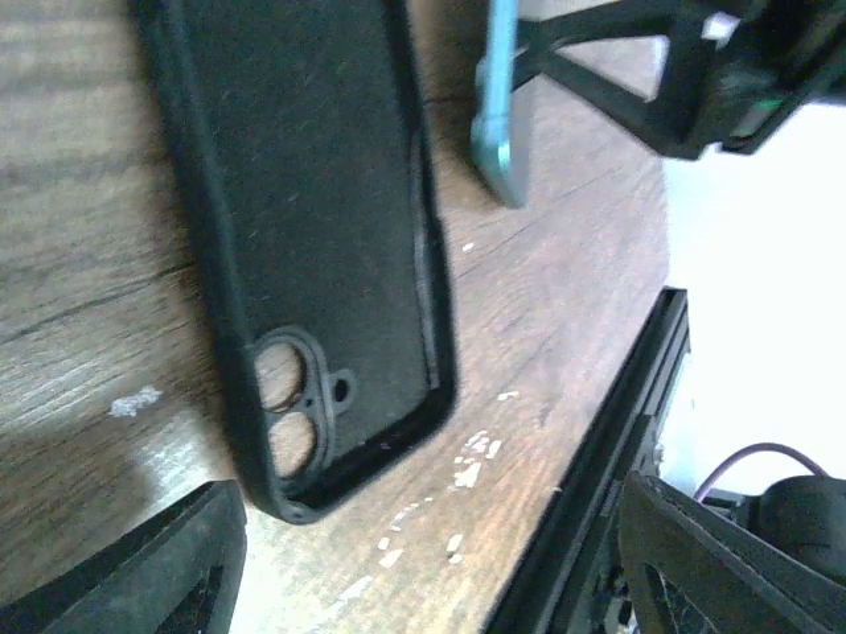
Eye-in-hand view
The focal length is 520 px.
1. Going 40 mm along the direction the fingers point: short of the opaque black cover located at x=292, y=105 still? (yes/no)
yes
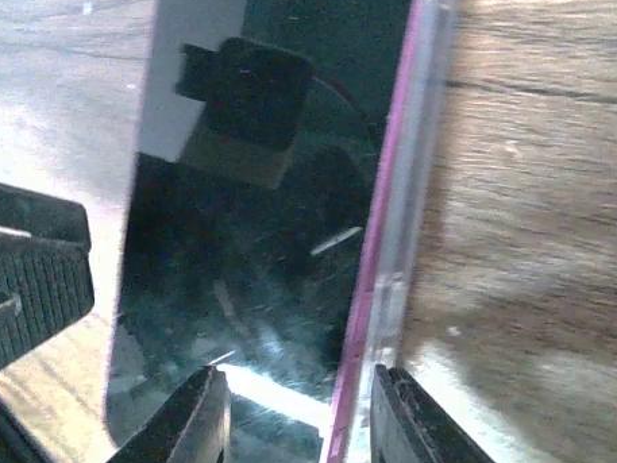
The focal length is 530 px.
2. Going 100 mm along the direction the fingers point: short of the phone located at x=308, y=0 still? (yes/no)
no
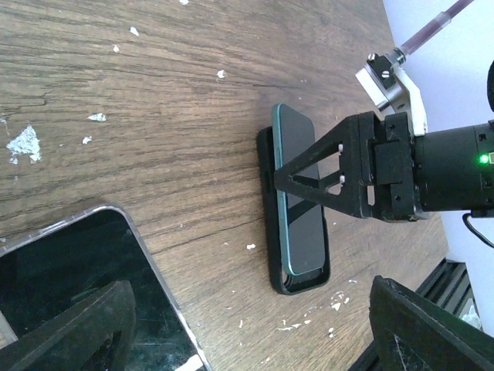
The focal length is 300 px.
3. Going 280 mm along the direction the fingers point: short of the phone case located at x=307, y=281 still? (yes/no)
no
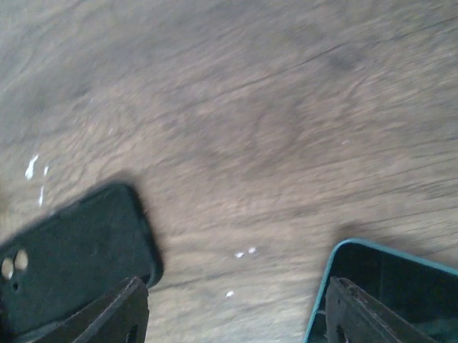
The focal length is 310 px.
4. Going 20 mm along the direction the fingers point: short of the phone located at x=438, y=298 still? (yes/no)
yes
